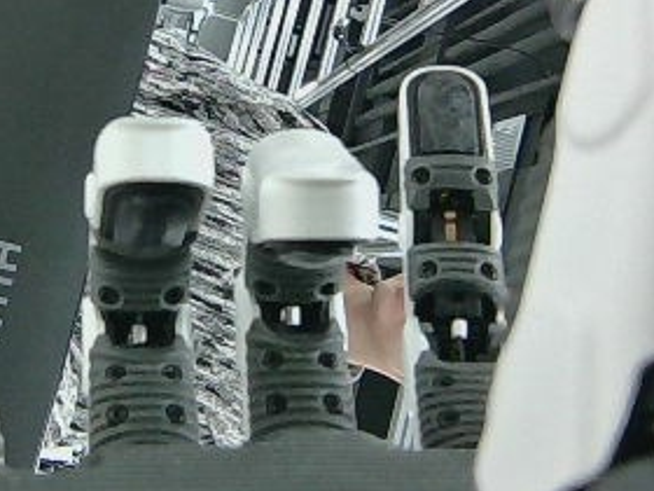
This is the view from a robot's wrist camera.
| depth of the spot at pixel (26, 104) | 60.6 cm |
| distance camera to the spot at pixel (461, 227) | 23.4 cm |
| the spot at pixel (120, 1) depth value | 60.9 cm |
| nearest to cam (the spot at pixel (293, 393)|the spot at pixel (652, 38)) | The spot at pixel (652, 38) |
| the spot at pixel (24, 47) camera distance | 60.4 cm |
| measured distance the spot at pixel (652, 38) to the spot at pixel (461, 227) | 12.8 cm |
